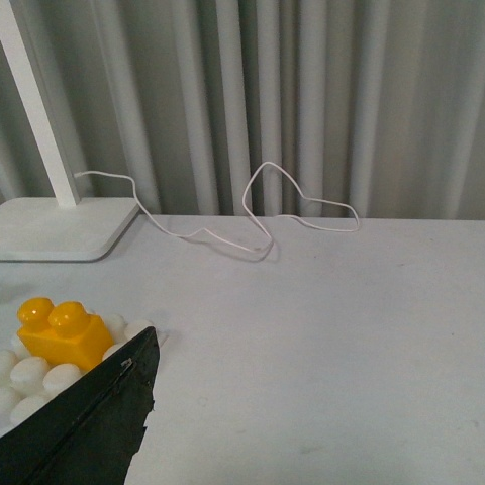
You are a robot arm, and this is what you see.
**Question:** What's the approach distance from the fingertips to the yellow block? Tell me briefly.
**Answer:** Approximately 15.6 cm.

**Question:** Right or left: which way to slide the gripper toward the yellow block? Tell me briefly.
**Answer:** Left.

